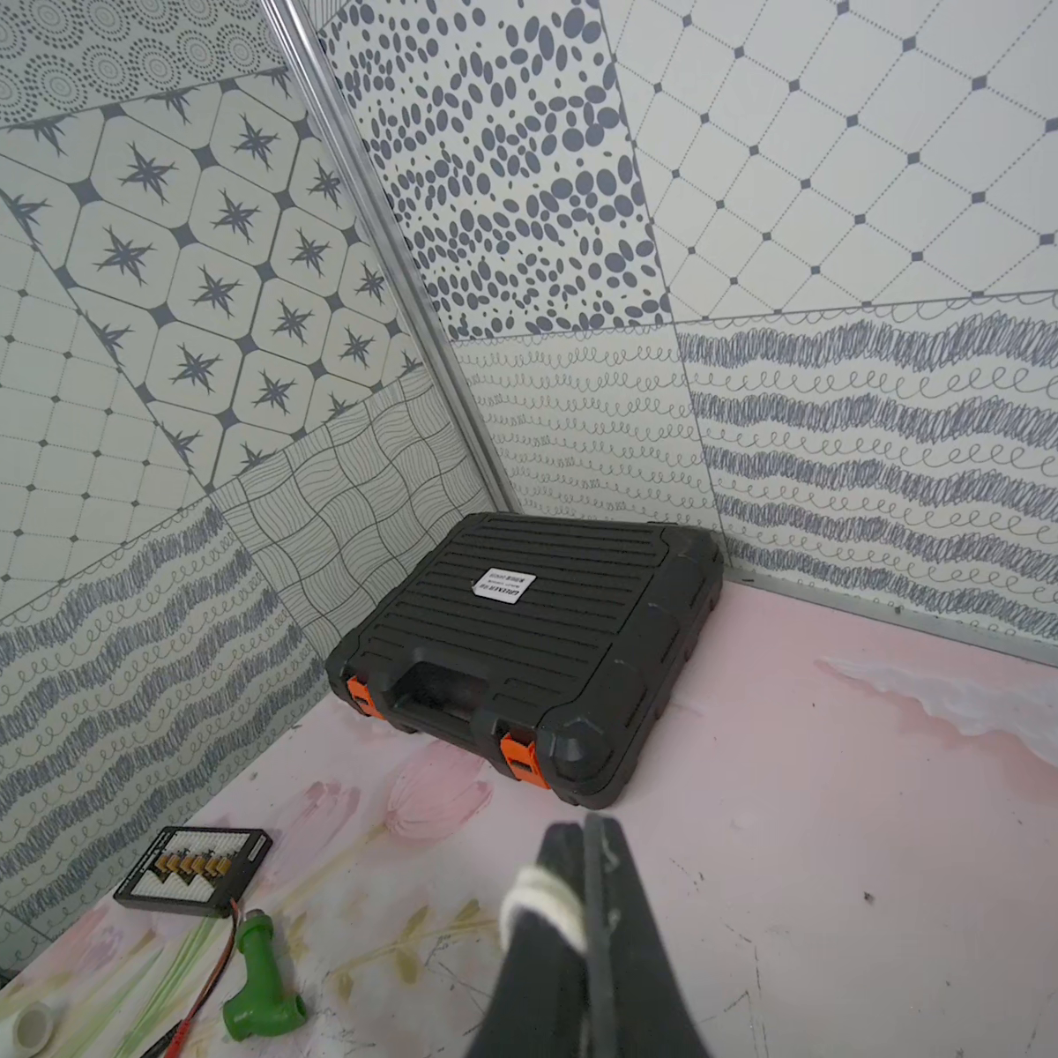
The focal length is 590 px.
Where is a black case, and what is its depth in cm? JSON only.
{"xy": [540, 681], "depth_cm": 51.4}
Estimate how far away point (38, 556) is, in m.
0.568
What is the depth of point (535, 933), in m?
0.070
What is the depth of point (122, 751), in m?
0.638
